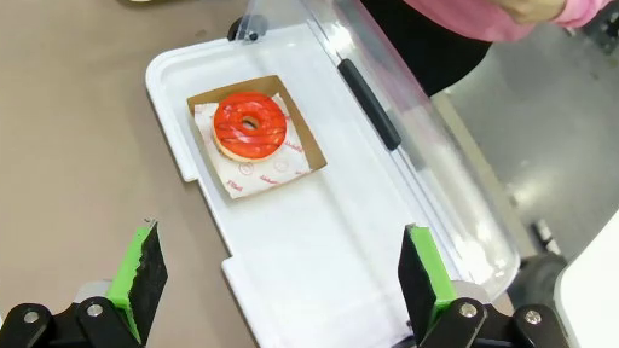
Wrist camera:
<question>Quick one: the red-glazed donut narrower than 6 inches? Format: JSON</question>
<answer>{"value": true}</answer>
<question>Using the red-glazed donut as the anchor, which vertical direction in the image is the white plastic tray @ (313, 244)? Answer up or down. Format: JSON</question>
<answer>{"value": "down"}</answer>
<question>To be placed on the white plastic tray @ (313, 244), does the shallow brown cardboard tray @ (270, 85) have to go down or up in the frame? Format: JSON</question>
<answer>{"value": "down"}</answer>
